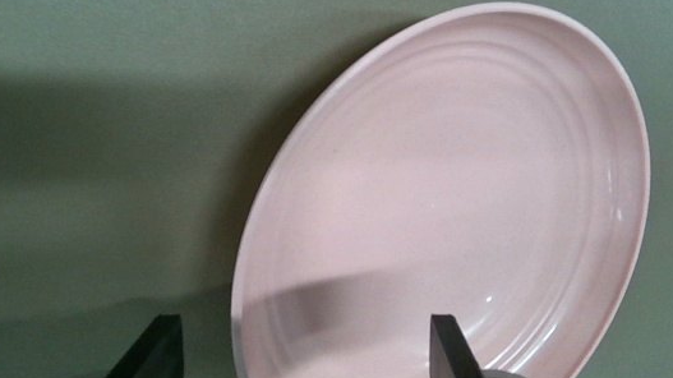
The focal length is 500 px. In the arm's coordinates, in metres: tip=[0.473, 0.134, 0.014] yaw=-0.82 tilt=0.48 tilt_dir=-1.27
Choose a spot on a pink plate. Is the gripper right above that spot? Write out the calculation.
Pink plate: at (465, 176)
Spot straight below the gripper: (286, 301)
Error right in the picture ≈ 0.083 m
Error up in the picture ≈ 0.033 m
Picture right, in the arm's axes = (cos(yaw), sin(yaw)) = (cos(-0.82), sin(-0.82)) = (0.682, -0.731)
Picture up, in the arm's axes = (-sin(yaw), cos(yaw)) = (0.731, 0.682)
Move = error right × picture right + error up × picture up = 0.083 × (0.682, -0.731) + 0.033 × (0.731, 0.682) = (0.081, -0.038) m
Target = tip + move = (0.473, 0.134) + (0.081, -0.038) = (0.554, 0.096) m
Distance to move = √(0.081² + (-0.038)²) = 0.089 m
Lined up (within 0.02 m)? 0.089 ≥ 0.02, so no
